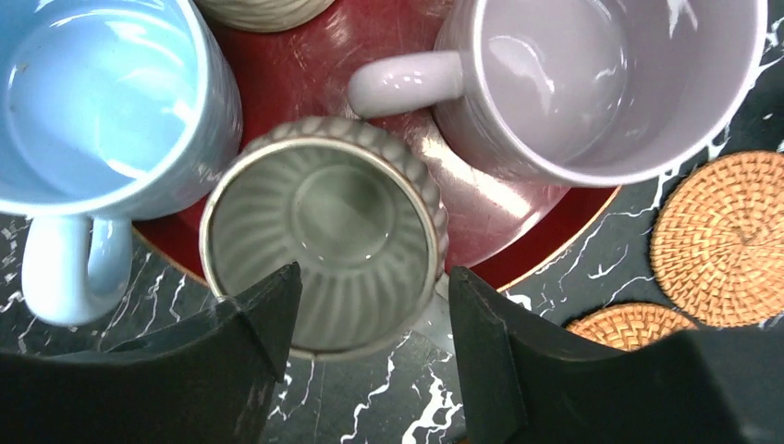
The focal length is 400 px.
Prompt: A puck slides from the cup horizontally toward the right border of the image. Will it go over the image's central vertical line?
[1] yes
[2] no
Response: 2

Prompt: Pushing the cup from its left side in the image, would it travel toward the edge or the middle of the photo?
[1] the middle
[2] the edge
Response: 2

